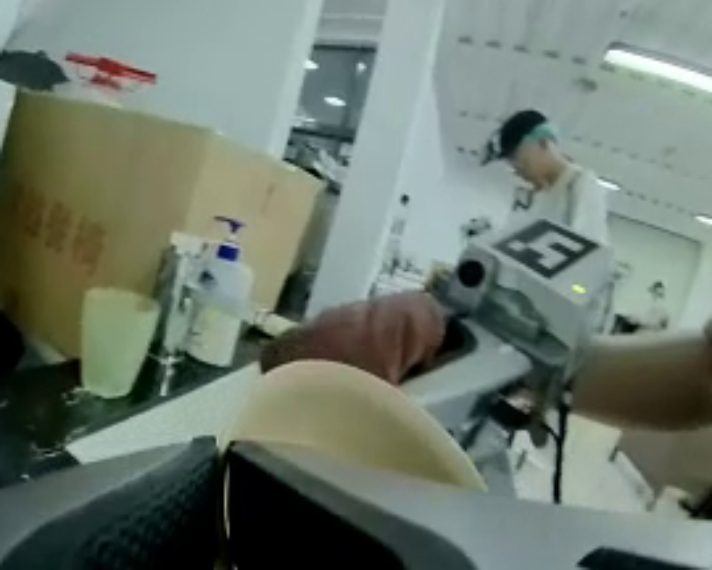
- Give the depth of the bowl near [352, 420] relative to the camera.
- 0.5 feet from the camera.
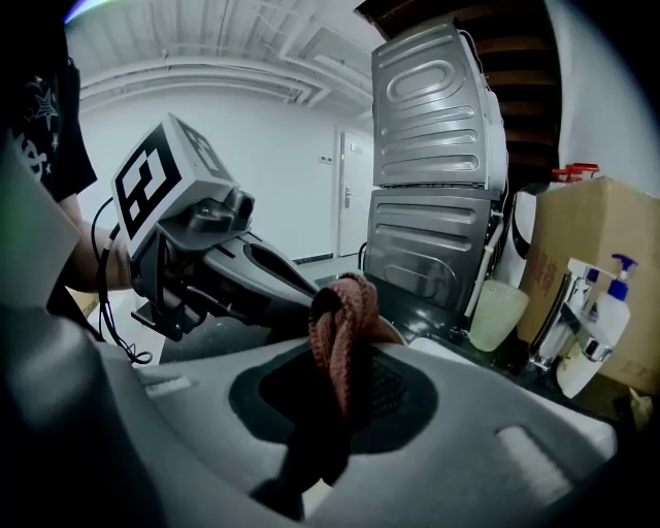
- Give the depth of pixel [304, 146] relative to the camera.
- 5.9 feet from the camera.
